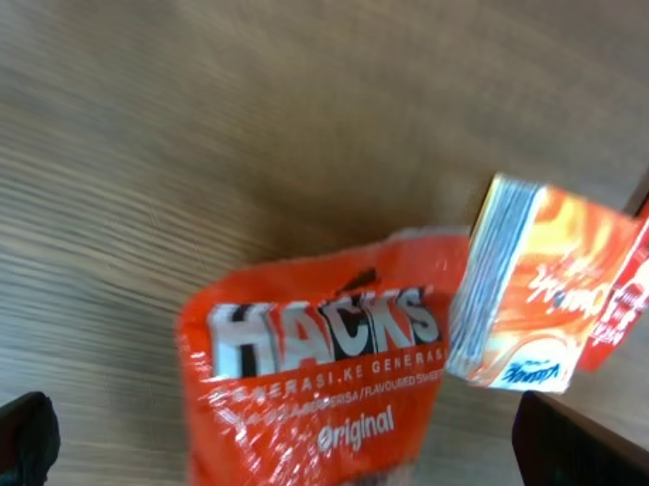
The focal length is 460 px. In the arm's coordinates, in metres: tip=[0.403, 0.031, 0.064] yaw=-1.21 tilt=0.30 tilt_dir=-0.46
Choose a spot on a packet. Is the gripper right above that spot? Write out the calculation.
Packet: pixel (295, 417)
Where the gripper would land: (261, 362)
Gap right in the image: about 0.009 m
Gap up in the image: about -0.017 m
Image right, in the arm's axes = (cos(yaw), sin(yaw)) = (cos(-1.21), sin(-1.21)) = (0.353, -0.936)
Image up, in the arm's axes = (-sin(yaw), cos(yaw)) = (0.936, 0.353)
Move = gap right * image right + gap up * image up = 0.009 * (0.353, -0.936) + (-0.017) * (0.936, 0.353) = (-0.013, -0.014) m
Target = tip + move = (0.403, 0.031) + (-0.013, -0.014) = (0.390, 0.017) m
Distance to move = sqrt((-0.013)^2 + (-0.014)^2) = 0.019 m
Lined up (within 0.02 m)? 0.019 < 0.02, so yes
